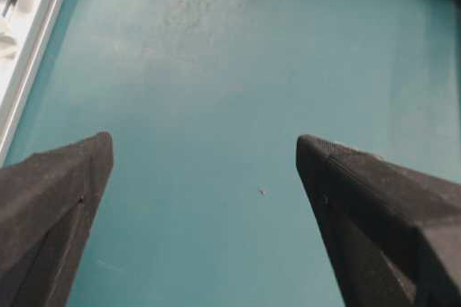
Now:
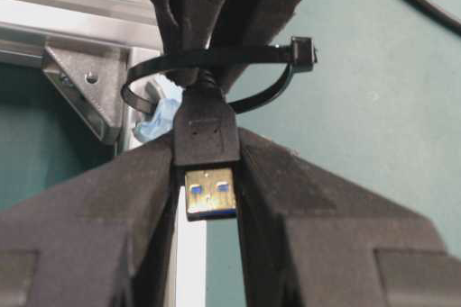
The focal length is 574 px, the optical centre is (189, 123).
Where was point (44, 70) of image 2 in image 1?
out of view
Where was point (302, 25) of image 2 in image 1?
out of view
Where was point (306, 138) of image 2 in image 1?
out of view
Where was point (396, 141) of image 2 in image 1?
out of view
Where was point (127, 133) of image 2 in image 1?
out of view
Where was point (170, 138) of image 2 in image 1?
out of view
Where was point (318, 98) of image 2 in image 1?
out of view
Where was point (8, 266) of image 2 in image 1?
out of view
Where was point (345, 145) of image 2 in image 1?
out of view
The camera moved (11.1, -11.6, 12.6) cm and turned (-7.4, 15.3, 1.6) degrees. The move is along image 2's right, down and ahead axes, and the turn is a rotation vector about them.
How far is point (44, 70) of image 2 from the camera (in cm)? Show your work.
In image 1: out of view, so can't triangulate
Depth ≈ 22.0 cm
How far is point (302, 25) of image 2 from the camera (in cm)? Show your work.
In image 1: out of view, so can't triangulate
Depth ≈ 27.4 cm
